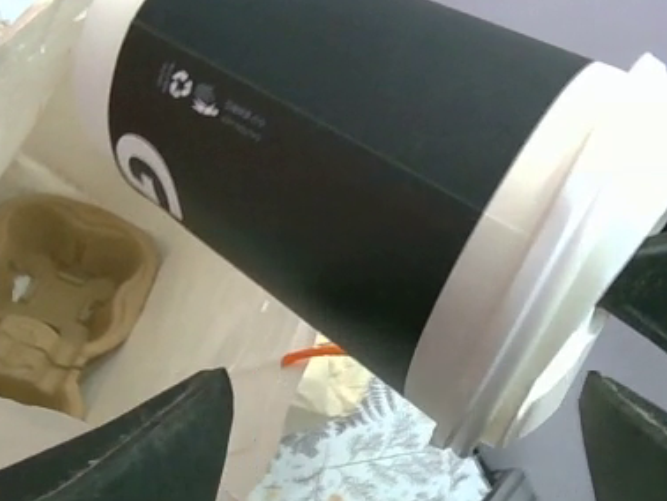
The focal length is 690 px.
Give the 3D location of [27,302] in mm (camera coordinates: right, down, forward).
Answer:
(-200, 35, 477)

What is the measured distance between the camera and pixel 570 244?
0.110 meters

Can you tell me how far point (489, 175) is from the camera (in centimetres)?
11.7

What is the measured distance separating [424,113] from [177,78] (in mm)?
57

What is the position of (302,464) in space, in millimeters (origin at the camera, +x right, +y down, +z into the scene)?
(-26, 181, 578)

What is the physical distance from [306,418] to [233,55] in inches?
14.11

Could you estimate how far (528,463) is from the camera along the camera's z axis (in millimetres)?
758

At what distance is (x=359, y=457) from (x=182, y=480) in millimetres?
527

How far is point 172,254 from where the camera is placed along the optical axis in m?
0.480

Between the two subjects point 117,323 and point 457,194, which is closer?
point 457,194

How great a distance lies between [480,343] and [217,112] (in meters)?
0.072

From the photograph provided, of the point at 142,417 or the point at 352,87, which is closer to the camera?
the point at 142,417

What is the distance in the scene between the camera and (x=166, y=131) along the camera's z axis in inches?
6.18

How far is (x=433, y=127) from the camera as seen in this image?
125mm

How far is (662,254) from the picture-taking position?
157 mm

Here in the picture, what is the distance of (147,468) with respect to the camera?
10.4 centimetres

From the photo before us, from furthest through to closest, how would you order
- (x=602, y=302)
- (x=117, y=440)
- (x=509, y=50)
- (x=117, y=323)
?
(x=117, y=323) > (x=602, y=302) > (x=509, y=50) > (x=117, y=440)

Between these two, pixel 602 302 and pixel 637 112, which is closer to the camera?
pixel 637 112

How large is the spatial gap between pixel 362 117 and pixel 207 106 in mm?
36

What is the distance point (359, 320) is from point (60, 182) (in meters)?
0.414

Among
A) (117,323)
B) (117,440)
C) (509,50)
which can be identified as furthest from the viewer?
(117,323)

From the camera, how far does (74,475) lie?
0.090 meters

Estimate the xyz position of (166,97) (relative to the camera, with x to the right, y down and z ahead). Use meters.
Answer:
(-0.035, -0.032, 0.155)
